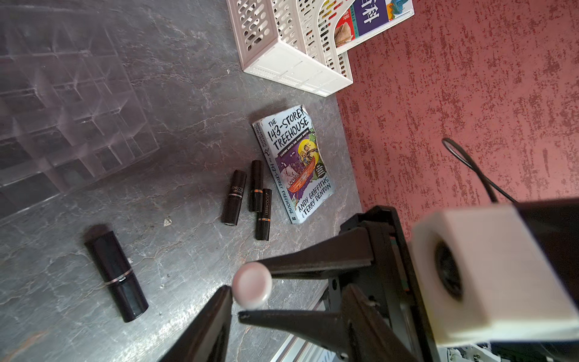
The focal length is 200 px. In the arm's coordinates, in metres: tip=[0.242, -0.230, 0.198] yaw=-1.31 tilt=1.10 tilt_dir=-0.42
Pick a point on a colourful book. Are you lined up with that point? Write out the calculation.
Colourful book: at (284, 131)
Going straight down, the gripper lands at: (287, 294)
Offset right in the image ≈ 0.182 m
Offset up in the image ≈ 0.215 m
Image right, in the arm's axes = (cos(yaw), sin(yaw)) = (cos(-1.31), sin(-1.31)) = (0.258, -0.966)
Image up, in the arm's axes = (-sin(yaw), cos(yaw)) = (0.966, 0.258)
Move = offset right × image right + offset up × image up = 0.182 × (0.258, -0.966) + 0.215 × (0.966, 0.258) = (0.255, -0.120) m
New position = tip + move = (0.242, -0.230) + (0.255, -0.120) = (0.497, -0.350) m
Length of the move = √(0.255² + (-0.120)²) = 0.282 m
Lined up (within 0.02 m)? 0.282 ≥ 0.02, so no
